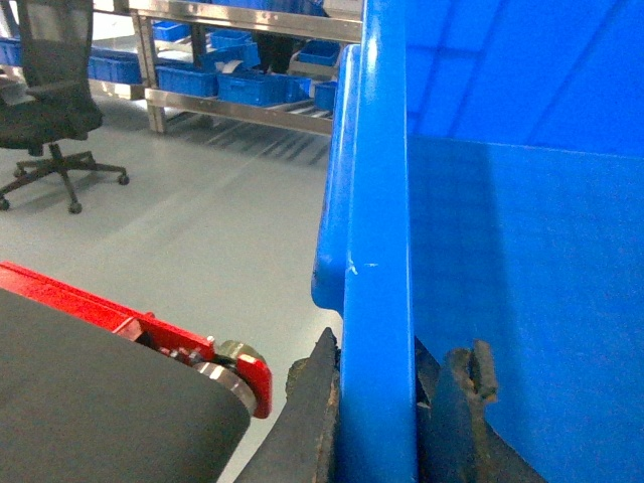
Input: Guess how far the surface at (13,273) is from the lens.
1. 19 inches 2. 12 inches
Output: 1.
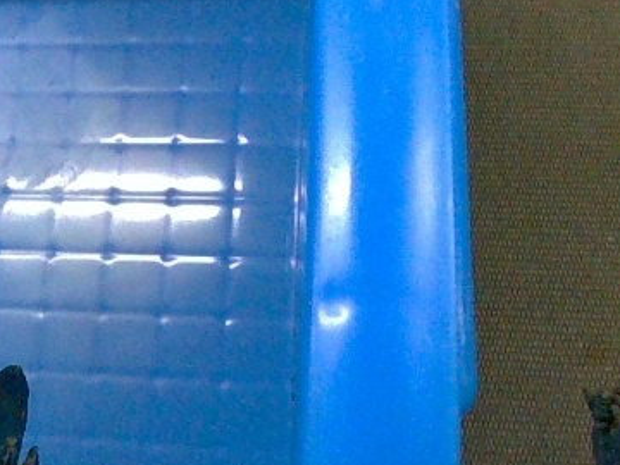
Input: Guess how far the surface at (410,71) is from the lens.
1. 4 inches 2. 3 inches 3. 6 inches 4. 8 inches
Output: 2.
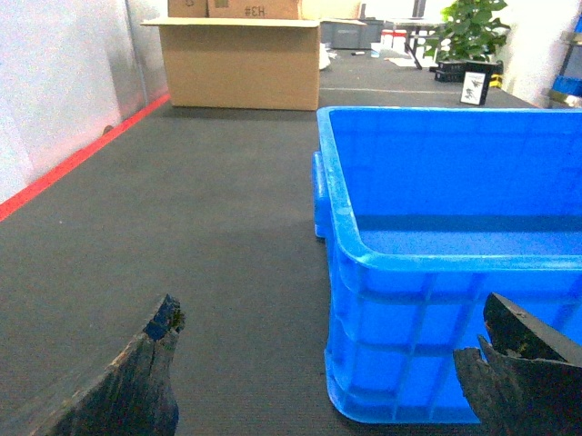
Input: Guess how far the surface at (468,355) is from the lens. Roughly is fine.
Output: 4 inches.
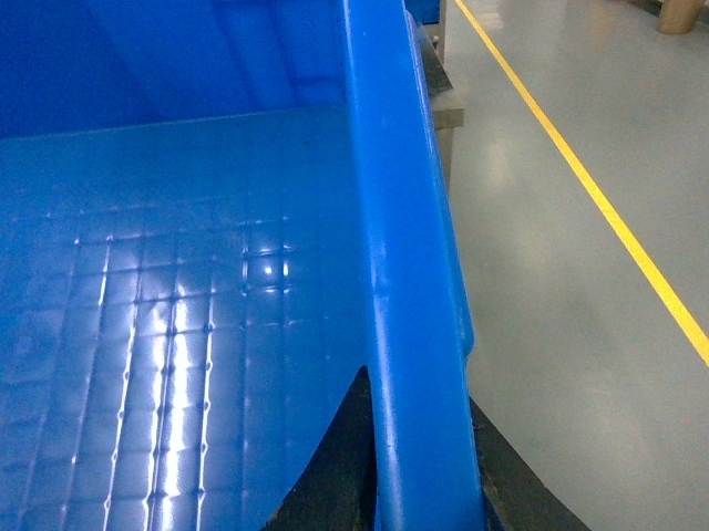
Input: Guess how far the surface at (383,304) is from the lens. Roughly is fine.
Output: 3 inches.
